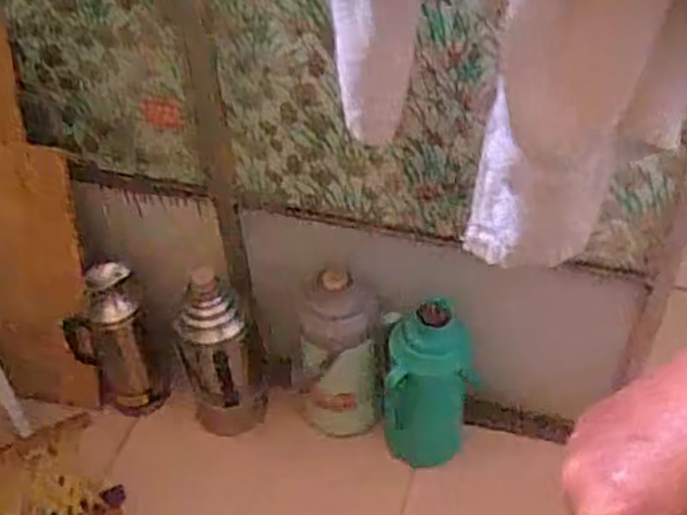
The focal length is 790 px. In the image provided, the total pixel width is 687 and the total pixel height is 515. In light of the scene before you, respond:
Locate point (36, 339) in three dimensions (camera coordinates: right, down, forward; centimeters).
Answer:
(-56.8, 15.3, 147.9)

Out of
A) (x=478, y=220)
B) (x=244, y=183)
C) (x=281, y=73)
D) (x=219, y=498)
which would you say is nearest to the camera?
(x=478, y=220)

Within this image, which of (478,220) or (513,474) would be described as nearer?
(478,220)

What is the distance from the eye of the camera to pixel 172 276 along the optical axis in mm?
1459

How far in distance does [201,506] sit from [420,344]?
533 mm

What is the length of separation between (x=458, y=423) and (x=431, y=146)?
59.2 cm

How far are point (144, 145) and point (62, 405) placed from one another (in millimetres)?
533

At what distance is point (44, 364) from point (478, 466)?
87.8 cm

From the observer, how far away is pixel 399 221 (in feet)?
4.518

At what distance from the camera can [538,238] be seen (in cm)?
62.3

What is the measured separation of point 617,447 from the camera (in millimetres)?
347

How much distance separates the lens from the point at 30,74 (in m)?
1.309

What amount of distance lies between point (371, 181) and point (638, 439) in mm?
1008

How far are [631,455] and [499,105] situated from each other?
29.5cm

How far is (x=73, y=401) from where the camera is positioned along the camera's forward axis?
1534 mm

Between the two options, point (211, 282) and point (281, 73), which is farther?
point (211, 282)

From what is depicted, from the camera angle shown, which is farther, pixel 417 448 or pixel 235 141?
pixel 417 448

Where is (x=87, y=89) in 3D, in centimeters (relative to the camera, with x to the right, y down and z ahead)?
(-42.5, -28.0, 132.5)

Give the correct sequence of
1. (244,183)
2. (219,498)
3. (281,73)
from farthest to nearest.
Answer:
(219,498), (244,183), (281,73)

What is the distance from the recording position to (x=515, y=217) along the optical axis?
1.950ft

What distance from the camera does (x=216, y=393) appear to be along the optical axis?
59.78 inches

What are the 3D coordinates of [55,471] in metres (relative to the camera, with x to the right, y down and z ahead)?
(-0.491, 0.365, 1.360)

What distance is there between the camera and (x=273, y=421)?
1576mm
